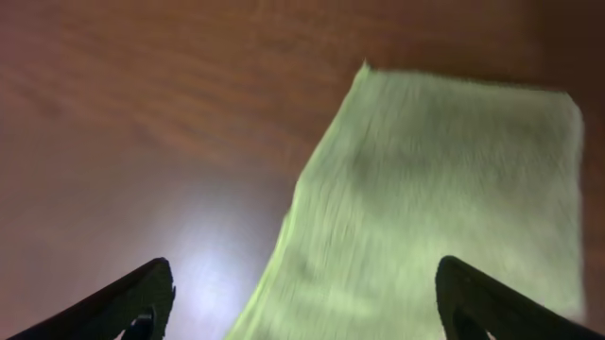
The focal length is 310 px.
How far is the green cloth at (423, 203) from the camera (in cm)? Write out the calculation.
Actual size ≈ 18.3 cm
Endpoints: (293, 203), (579, 203)
Size in the image = 579 - 293 = 286 px
Depth = focal length × actual size / size in the image = 310 × 18.3 / 286 = 19.8 cm
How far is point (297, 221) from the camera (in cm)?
21.9
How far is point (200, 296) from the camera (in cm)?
23.0
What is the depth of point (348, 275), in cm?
21.4
